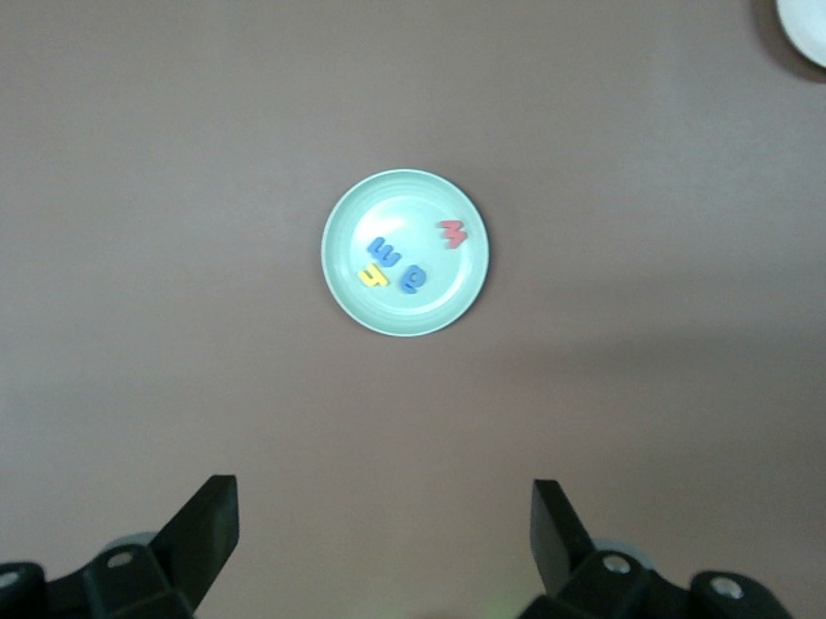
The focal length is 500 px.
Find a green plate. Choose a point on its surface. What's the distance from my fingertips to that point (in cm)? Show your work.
Where the fingertips would meet: at (385, 504), depth ≈ 16.4 cm
Green plate: at (405, 239), depth ≈ 61.3 cm
Ahead = object depth − fingertip depth = 61.3 − 16.4 = 44.9 cm
Right of the fingertips ≈ -0.3 cm
Down from the fingertips ≈ -15.5 cm
Straight-line distance = √(ahead² + right² + down²) = √(44.9² + (-0.3)² + (-15.5)²) = 47.5 cm
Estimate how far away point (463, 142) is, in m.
0.598
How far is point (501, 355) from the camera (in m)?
0.635
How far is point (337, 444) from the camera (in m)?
0.669
